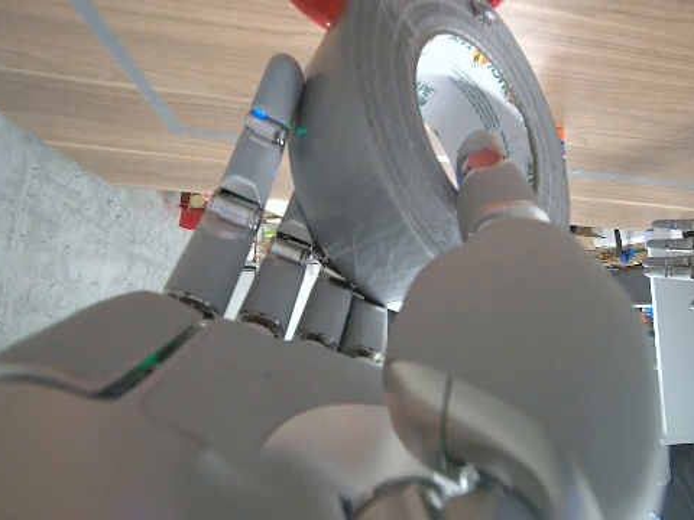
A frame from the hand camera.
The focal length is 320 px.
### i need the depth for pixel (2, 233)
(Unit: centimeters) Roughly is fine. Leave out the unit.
49

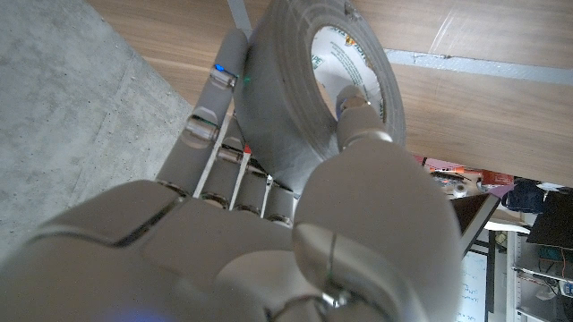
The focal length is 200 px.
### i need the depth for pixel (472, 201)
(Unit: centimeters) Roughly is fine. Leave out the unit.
53

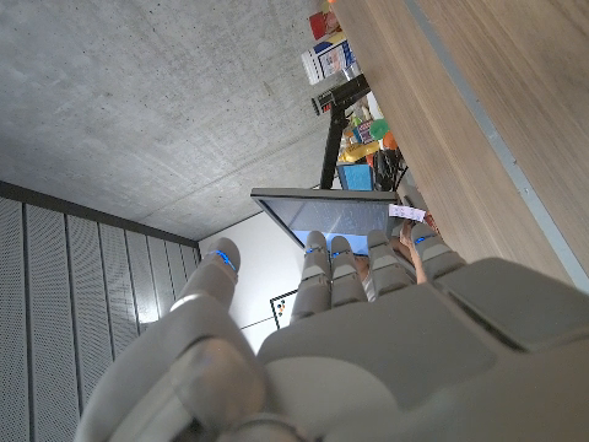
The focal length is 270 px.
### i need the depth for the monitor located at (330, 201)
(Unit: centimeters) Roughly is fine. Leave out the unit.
68

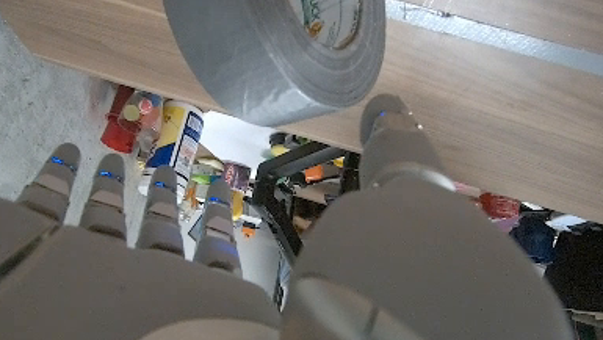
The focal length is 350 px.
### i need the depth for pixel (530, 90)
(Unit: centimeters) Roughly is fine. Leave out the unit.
37

